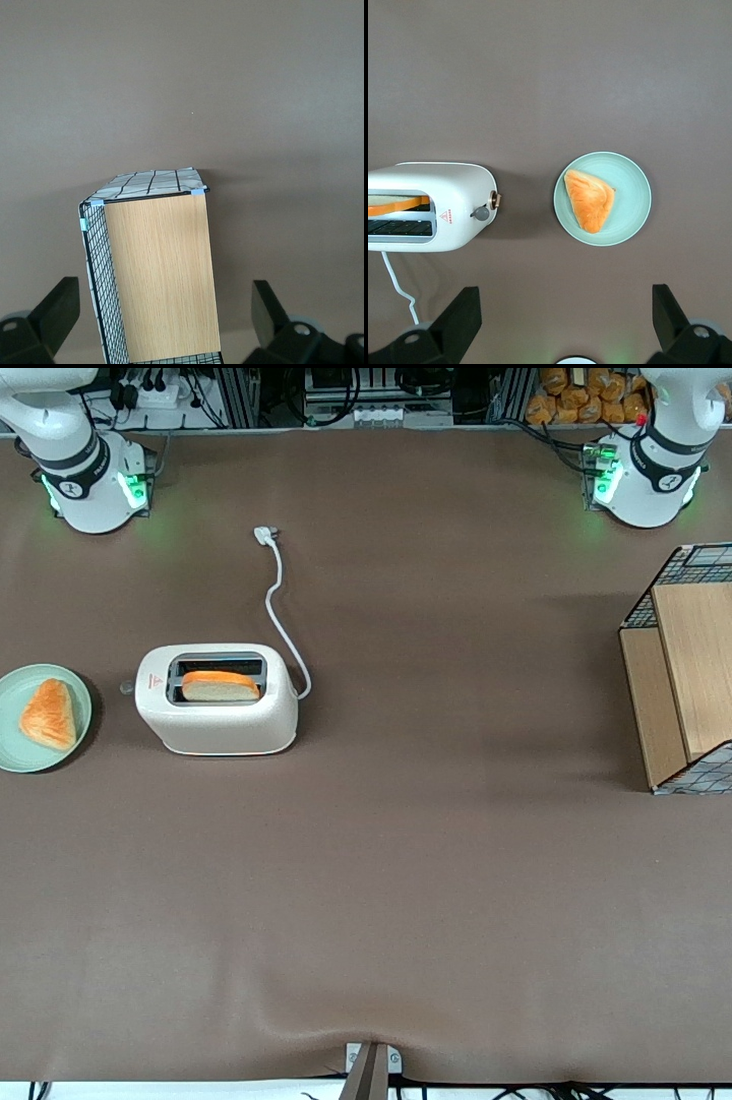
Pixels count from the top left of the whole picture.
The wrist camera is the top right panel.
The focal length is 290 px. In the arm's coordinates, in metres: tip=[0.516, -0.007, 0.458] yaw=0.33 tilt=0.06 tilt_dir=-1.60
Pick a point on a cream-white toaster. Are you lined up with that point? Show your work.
Cream-white toaster: at (455, 199)
Going straight down, the gripper lands at: (588, 169)
Offset right in the image ≈ -0.206 m
Offset up in the image ≈ -0.025 m
Image right, in the arm's axes = (cos(yaw), sin(yaw)) = (cos(0.33), sin(0.33)) = (0.946, 0.324)
Image up, in the arm's axes = (-sin(yaw), cos(yaw)) = (-0.324, 0.946)
Move = offset right × image right + offset up × image up = -0.206 × (0.946, 0.324) + (-0.025) × (-0.324, 0.946) = (-0.187, -0.090) m
Target = tip + move = (0.516, -0.007) + (-0.187, -0.090) = (0.329, -0.097) m
Distance to move = √((-0.187)² + (-0.090)²) = 0.208 m
Lined up (within 0.02 m)? 0.208 ≥ 0.02, so no
